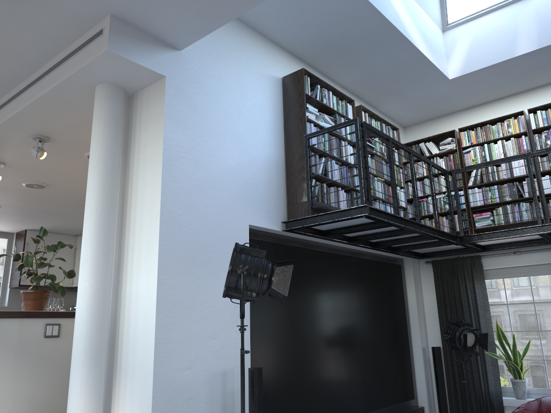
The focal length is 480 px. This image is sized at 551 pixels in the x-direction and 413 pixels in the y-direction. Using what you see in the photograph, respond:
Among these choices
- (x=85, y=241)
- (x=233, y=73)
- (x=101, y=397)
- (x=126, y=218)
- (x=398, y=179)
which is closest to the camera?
(x=101, y=397)

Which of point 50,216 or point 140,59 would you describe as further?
point 50,216

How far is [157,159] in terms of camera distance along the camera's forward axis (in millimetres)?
3754

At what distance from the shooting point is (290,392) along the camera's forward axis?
4462 millimetres

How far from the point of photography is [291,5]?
4.65m

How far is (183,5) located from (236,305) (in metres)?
2.42

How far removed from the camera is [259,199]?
4.51 m

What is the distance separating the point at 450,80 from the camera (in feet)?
20.3

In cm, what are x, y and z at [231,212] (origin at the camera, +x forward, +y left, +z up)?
(418, 39, -22)

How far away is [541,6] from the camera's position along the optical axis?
219 inches

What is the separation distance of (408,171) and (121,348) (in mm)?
4950

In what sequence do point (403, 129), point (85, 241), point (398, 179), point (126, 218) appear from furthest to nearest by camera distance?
point (403, 129)
point (398, 179)
point (126, 218)
point (85, 241)

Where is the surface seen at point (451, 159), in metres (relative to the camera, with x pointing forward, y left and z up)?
(6.73, -2.48, 0.39)

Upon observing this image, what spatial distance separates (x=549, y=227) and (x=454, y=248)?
1.52 metres

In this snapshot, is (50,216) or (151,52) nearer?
(151,52)

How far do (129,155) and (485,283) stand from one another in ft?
15.9

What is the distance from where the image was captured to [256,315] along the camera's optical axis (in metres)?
4.32

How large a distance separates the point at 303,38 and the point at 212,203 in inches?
89.0

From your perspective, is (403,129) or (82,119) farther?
(403,129)

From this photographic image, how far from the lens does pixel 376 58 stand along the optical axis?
18.4ft

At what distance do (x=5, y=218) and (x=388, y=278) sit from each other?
669cm

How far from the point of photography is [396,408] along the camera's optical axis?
19.2ft

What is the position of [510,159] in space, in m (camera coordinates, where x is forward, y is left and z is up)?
(5.56, -2.74, 0.33)
